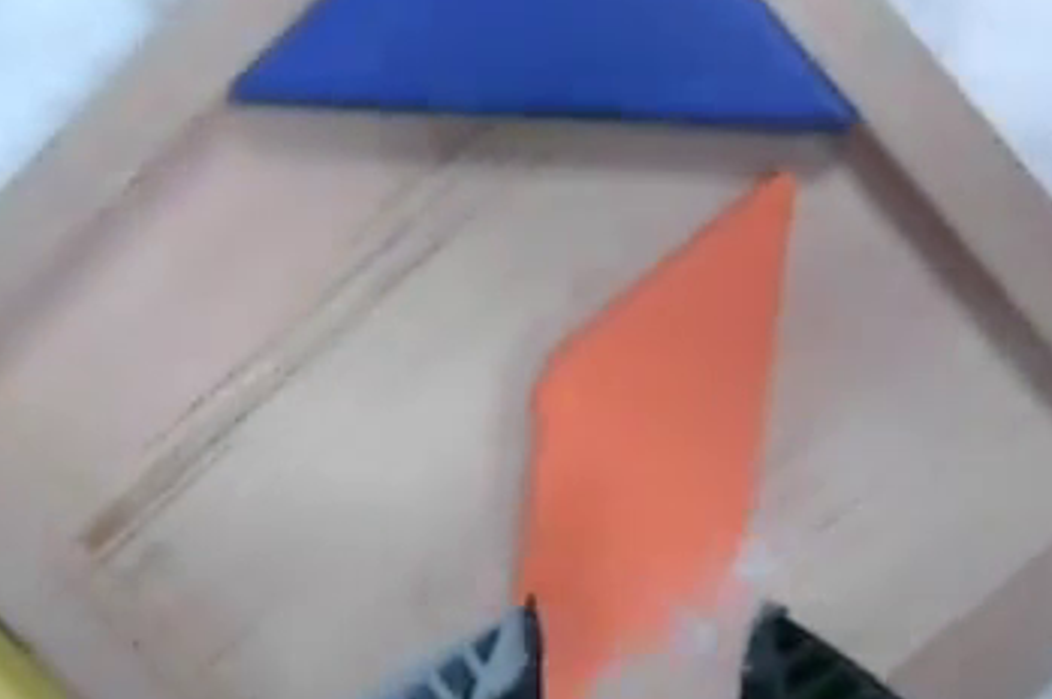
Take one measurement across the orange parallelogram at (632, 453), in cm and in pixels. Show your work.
Actual span ≈ 2.5 cm
Opposite edges: (533, 440), (760, 470)
Span in pixels = √((760 - 533)² + (470 - 440)²) = 229 px
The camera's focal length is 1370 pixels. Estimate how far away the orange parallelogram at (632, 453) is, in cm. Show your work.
Depth = focal length · actual span / span in pixels = 1370 · 2.5 / 229 = 15.0 cm
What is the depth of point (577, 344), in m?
0.15
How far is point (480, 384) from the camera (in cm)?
15.1
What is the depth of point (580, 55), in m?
0.14
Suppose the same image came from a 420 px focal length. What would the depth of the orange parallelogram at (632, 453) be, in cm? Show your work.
Depth = focal length · actual span / span in pixels = 420 · 2.5 / 229 = 4.6 cm
